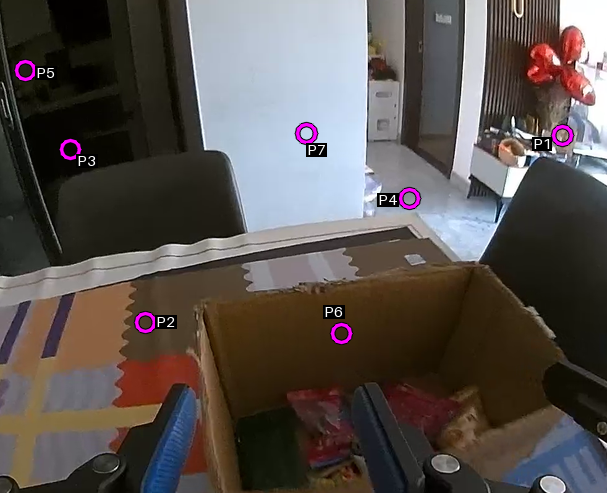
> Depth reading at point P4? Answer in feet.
8.2 feet
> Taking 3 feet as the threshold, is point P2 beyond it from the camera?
No
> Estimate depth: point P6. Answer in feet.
1.0 feet
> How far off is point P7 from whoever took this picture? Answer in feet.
4.4 feet
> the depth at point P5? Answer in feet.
8.4 feet
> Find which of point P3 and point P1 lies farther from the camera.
Point P3
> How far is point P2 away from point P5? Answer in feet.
11.8 feet
